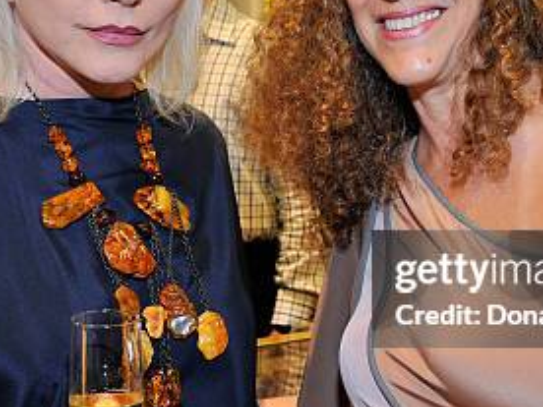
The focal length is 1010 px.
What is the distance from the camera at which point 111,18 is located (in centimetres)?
120

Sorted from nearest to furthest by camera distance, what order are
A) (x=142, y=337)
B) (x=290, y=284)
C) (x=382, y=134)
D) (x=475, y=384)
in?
(x=142, y=337) → (x=475, y=384) → (x=382, y=134) → (x=290, y=284)

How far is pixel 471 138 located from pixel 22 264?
0.63m

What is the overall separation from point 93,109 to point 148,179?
12cm

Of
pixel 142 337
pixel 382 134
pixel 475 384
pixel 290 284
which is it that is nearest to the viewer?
pixel 142 337

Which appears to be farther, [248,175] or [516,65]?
[248,175]

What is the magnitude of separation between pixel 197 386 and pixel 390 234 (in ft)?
1.24

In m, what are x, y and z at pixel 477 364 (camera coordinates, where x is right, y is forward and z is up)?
(0.27, 1.34, -0.21)

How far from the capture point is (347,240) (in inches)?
63.2

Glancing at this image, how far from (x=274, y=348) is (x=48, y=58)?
96cm

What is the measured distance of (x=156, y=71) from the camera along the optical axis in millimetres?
1504

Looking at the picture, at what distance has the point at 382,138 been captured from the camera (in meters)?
1.62

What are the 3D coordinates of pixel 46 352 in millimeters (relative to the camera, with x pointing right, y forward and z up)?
(-268, 1213, -178)

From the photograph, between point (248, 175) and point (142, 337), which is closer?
point (142, 337)

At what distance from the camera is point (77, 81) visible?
1.36 m

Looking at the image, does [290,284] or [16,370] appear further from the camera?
[290,284]

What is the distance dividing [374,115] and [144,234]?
0.48m

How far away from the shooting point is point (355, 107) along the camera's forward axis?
1.63m

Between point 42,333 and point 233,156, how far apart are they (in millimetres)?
1843

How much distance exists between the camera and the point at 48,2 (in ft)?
3.97

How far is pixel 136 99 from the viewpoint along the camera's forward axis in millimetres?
1446

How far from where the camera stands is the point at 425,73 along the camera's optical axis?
141cm

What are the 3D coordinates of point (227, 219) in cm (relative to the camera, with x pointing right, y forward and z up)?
(-6, 146, -2)
